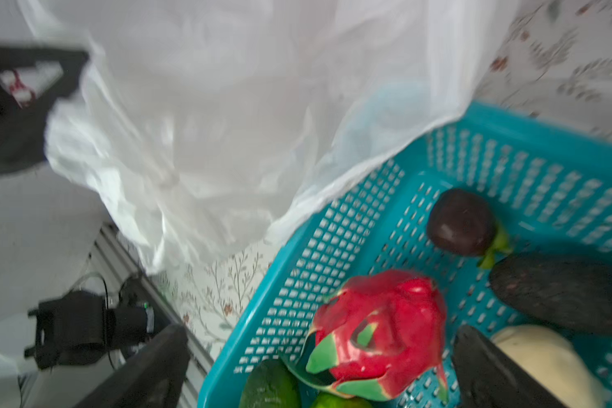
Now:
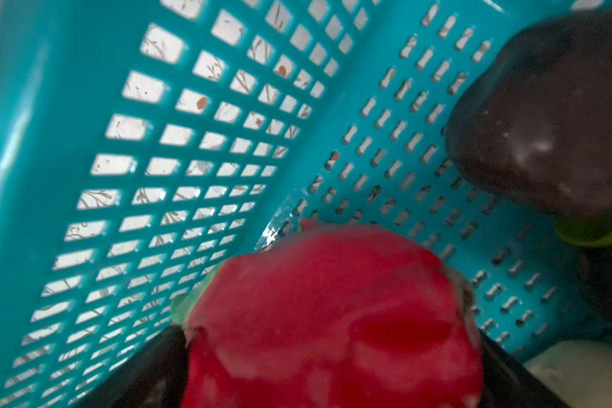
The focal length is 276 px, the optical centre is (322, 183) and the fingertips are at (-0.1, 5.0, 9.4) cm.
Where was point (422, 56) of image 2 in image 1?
[419, 202]
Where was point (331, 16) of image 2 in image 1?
[379, 191]
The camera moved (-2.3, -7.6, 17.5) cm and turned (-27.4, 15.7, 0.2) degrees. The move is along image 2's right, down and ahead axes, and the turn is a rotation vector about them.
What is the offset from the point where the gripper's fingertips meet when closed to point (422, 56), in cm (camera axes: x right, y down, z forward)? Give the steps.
Same point in image 1: (419, 202)
Lens distortion: small
Corrected for the turn = (419, 202) rotated by (27.4, -15.7, -0.2) degrees = (343, 65)
Disparity in x = 343 - 422 = -79 px
Pixels from centre = 343 - 322 = 21 px
Depth = (focal length * move right - pixels from centre * move ahead) / disparity = (276 * (-2.3) - 21 * 17.5) / (-79) = (-634.8 - 367.5) / (-79) = -1002.3 / (-79) = 12.7 cm
Right of the camera ~ 4.6 cm
Down from the camera ~ -5.5 cm
From the fingertips = (right, down, depth) - fingertips = (4.6, -5.5, 12.7) - (-0.1, 5.0, 9.4) = (4.7, -10.5, 3.3) cm
Is that point where the fingertips would close? no
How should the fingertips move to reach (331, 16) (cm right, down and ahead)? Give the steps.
Same point in image 1: (379, 191)
Lens distortion: small, but non-square pixels can throw off triangulation
Estimated depth ~ 9.8 cm
Right of the camera ~ 0.3 cm
Down from the camera ~ -5.6 cm
From the fingertips = (right, down, depth) - fingertips = (0.3, -5.6, 9.8) - (-0.1, 5.0, 9.4) = (0.4, -10.6, 0.4) cm
Is that point where the fingertips would close? no
